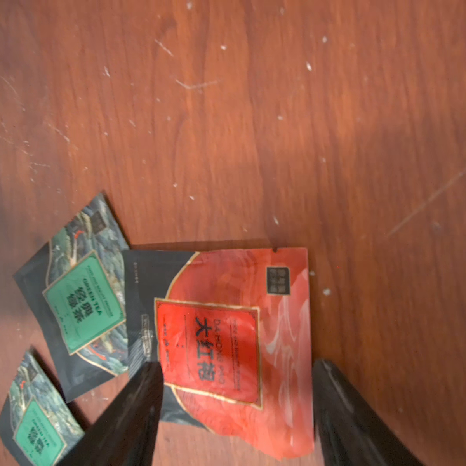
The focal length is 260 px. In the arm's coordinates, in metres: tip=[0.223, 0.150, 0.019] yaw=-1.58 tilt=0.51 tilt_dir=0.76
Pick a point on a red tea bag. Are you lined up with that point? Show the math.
Red tea bag: pixel (242, 290)
Going straight down, the gripper lands at: (249, 362)
Gap right in the picture ≈ -0.003 m
Gap up in the picture ≈ 0.027 m
Picture right, in the arm's axes = (cos(yaw), sin(yaw)) = (cos(-1.58), sin(-1.58)) = (-0.009, -1.000)
Picture up, in the arm's axes = (-sin(yaw), cos(yaw)) = (1.000, -0.009)
Move = gap right × picture right + gap up × picture up = -0.003 × (-0.009, -1.000) + 0.027 × (1.000, -0.009) = (0.027, 0.003) m
New position = tip + move = (0.223, 0.150) + (0.027, 0.003) = (0.250, 0.153) m
Length of the move = √(0.027² + 0.003²) = 0.027 m
Lined up (within 0.02 m)? 0.027 ≥ 0.02, so no
